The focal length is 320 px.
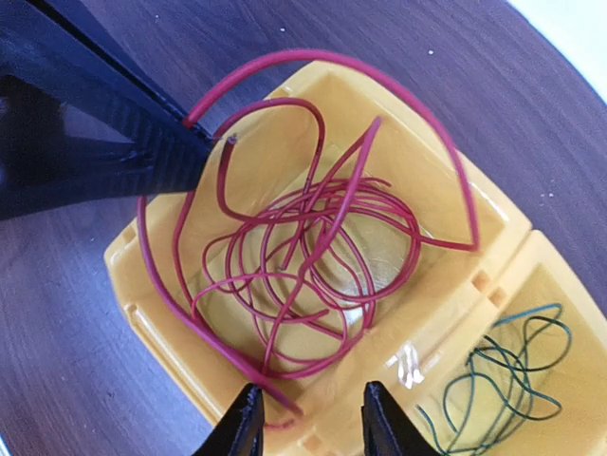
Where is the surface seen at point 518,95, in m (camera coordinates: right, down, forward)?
(0.169, -0.105, 0.206)

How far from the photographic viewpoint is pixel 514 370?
0.532 ft

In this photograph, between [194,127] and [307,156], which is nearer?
[194,127]

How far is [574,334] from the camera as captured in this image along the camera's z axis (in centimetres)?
10.7

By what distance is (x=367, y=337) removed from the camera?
6.57 inches

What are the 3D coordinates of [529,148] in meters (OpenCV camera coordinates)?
(0.166, -0.058, 0.197)

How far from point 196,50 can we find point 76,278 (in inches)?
8.41

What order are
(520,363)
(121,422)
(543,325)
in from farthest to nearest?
(121,422), (520,363), (543,325)

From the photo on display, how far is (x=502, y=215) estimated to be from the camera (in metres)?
0.112

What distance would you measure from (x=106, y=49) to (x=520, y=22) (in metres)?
0.340

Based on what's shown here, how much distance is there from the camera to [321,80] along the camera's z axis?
0.135m

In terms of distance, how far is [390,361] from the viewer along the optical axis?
0.105m

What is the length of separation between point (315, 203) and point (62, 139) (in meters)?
0.141

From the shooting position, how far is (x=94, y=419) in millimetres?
182

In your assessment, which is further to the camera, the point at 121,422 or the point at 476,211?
the point at 121,422

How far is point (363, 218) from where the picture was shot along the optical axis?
194 millimetres

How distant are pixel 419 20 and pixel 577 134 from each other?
166mm
